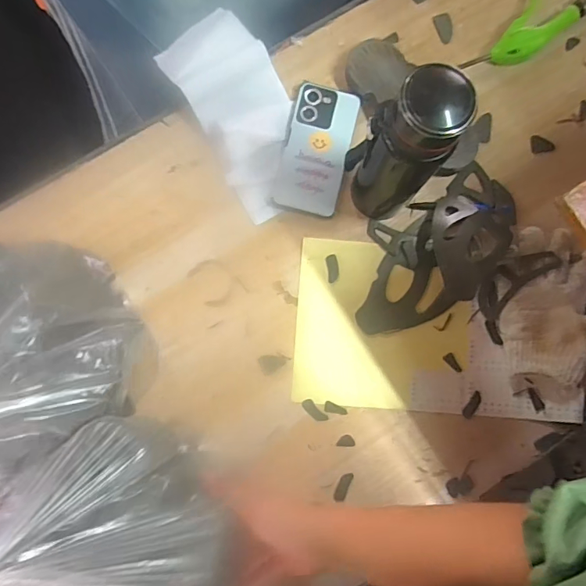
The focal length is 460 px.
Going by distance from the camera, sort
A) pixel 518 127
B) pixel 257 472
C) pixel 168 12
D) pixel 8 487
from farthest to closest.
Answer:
pixel 168 12
pixel 518 127
pixel 257 472
pixel 8 487

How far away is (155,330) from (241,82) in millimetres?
315

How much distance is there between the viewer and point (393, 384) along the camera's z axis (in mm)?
558

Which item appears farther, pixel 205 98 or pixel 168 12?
pixel 168 12

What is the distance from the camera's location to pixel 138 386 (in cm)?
54.5

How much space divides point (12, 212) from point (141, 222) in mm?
158

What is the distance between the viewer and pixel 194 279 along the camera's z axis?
1.844 ft

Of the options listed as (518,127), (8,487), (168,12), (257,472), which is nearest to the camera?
(8,487)

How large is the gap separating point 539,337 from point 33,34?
145.9 centimetres

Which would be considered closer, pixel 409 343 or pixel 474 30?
pixel 409 343

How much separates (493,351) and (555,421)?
0.111 metres

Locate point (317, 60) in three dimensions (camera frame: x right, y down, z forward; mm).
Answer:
(33, -314, 623)

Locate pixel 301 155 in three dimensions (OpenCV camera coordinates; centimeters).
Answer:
(1.0, -17.2, 58.0)

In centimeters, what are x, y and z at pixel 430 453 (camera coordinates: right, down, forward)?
(16.4, 19.2, 55.3)

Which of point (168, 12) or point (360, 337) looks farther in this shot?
point (168, 12)

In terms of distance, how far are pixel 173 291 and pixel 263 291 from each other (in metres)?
0.110

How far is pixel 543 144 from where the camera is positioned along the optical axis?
614 millimetres

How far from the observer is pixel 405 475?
1.799ft

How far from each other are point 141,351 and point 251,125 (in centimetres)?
30.2

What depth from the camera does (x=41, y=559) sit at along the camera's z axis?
1.146 ft

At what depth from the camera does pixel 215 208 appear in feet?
1.872

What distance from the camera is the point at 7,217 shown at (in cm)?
56.2

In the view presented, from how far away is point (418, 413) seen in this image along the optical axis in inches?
21.83
